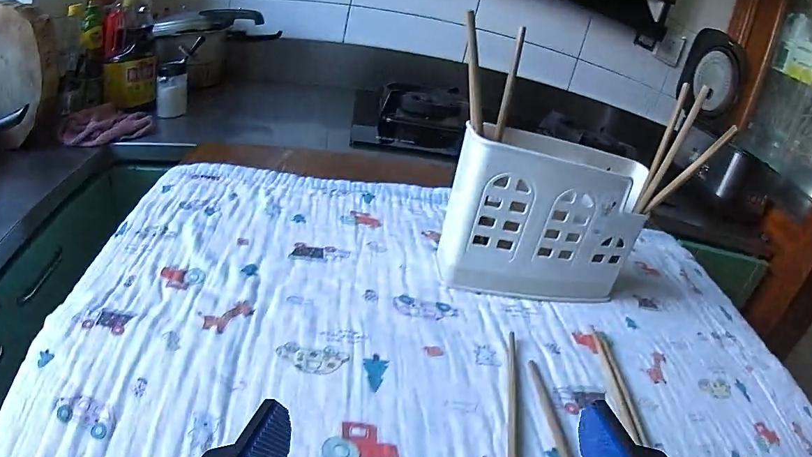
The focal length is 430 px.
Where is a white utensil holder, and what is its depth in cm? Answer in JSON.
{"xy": [540, 222], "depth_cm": 36.9}
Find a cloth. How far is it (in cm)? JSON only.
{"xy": [242, 285], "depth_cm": 34.2}
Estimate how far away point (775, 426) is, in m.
0.329
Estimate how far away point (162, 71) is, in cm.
61.5
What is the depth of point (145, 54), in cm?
61.9
